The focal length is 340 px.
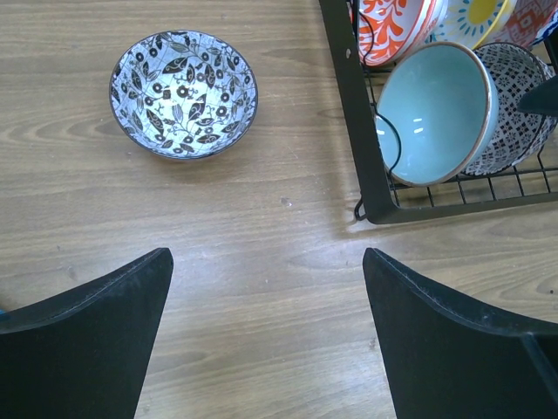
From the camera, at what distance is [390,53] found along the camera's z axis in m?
0.36

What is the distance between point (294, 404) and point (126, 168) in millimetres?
254

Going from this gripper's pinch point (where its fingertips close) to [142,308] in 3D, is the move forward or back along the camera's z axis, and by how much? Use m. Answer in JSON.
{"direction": "back", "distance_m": 0.030}

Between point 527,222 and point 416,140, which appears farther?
point 527,222

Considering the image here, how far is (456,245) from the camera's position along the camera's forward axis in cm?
34.7

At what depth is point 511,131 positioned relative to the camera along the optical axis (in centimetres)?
28.1

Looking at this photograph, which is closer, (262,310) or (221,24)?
(262,310)

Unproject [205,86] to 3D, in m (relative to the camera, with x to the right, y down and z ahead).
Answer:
(-0.072, -0.120, 0.322)

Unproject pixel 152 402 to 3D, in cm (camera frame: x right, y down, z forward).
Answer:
(-10.2, 15.0, 26.8)

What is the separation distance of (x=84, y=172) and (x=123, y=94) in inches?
3.15

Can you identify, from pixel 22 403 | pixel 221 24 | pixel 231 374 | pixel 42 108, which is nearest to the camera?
pixel 22 403

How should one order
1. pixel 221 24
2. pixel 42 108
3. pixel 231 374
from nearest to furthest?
pixel 231 374 < pixel 42 108 < pixel 221 24

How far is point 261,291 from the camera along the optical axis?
30.3cm

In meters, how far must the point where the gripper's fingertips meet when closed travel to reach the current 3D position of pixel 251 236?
0.17

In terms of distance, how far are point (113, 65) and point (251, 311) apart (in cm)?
27.0

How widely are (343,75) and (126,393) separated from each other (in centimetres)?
30.6

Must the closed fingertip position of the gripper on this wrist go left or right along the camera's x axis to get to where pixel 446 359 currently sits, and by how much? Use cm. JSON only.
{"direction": "right", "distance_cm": 4.4}

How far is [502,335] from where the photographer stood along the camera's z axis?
0.06 meters

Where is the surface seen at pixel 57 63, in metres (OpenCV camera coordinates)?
(-0.213, -0.143, 0.321)

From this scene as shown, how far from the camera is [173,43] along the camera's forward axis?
0.29 metres

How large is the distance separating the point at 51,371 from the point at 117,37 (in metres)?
0.36

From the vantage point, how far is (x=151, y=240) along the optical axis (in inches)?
11.72

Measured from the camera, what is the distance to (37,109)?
30.8 centimetres

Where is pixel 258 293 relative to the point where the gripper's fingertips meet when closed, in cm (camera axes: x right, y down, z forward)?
(-1.4, 5.2, 15.3)

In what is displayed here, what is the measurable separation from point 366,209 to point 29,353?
0.895 ft

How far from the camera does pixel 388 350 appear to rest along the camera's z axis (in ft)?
0.39

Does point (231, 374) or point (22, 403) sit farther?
point (231, 374)
